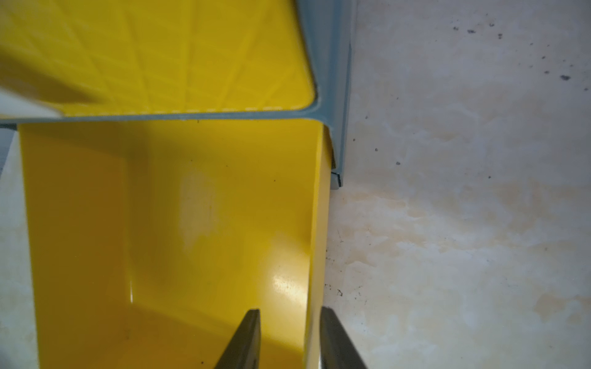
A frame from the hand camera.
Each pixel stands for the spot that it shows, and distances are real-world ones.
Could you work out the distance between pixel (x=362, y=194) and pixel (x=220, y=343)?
17.3 cm
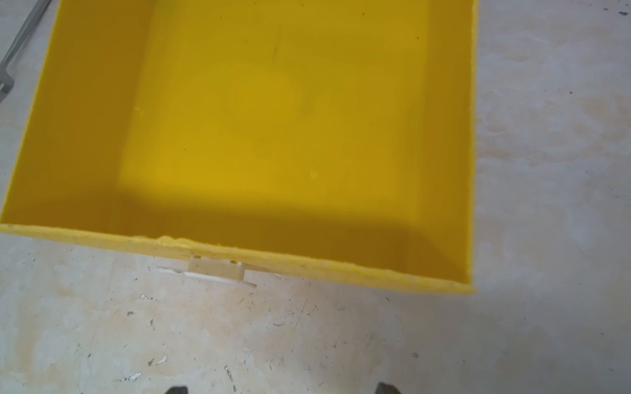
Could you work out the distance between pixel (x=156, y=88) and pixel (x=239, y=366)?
17.3 cm
